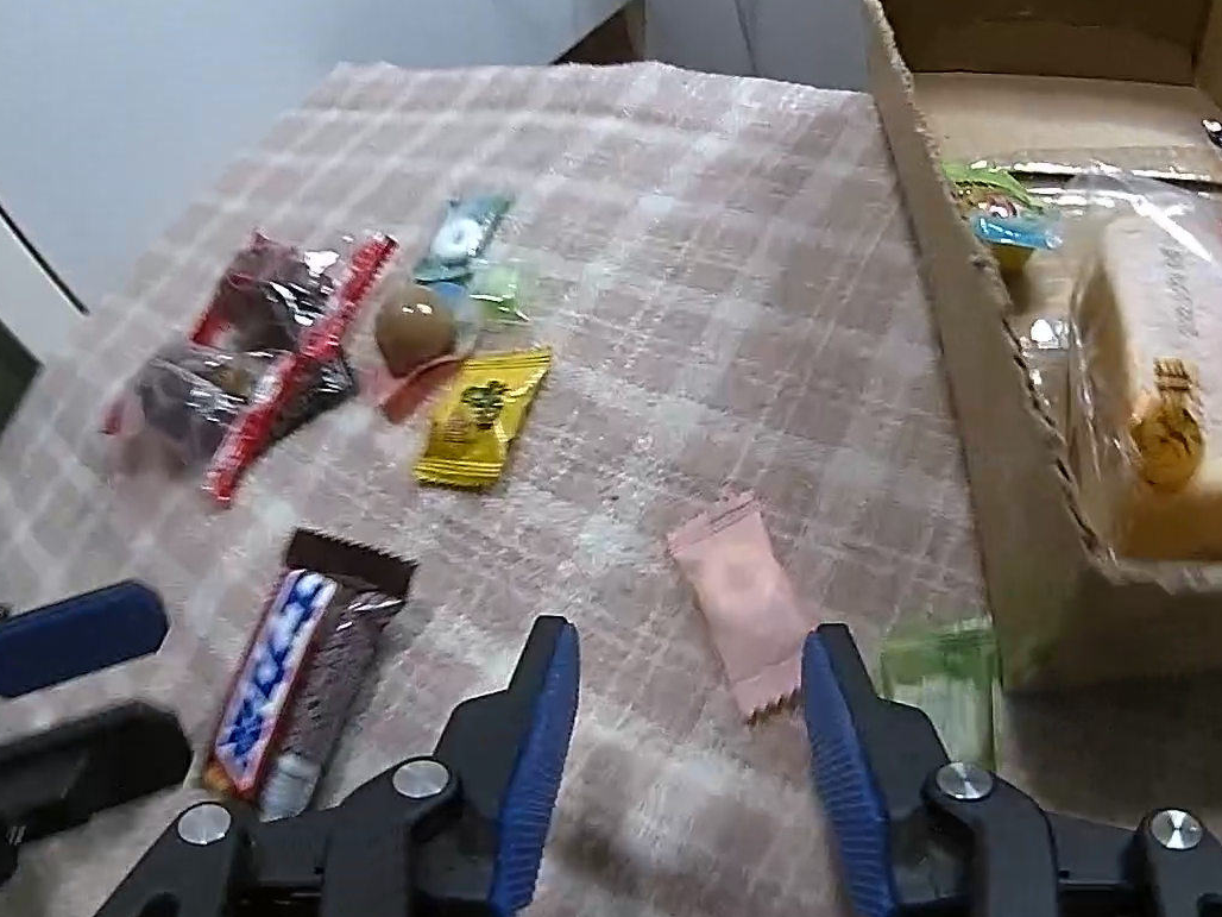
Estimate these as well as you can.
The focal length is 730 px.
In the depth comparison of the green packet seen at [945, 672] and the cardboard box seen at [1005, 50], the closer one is the green packet.
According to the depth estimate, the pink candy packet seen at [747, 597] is 6 inches from the camera.
